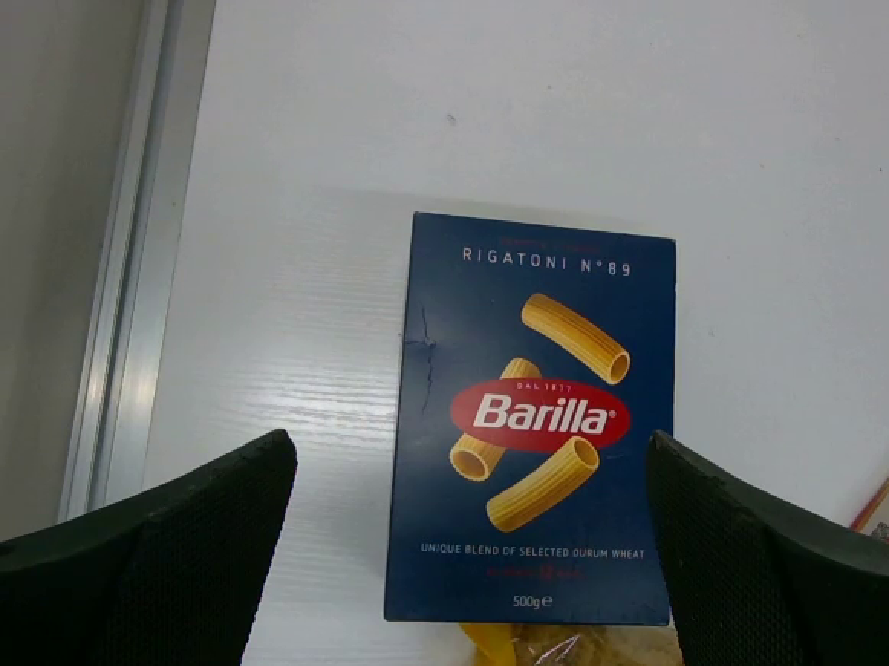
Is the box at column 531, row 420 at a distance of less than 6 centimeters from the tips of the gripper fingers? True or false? false
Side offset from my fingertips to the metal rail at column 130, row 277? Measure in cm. 20.8 centimeters left
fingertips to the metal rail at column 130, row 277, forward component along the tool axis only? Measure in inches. roughly 7.2 inches
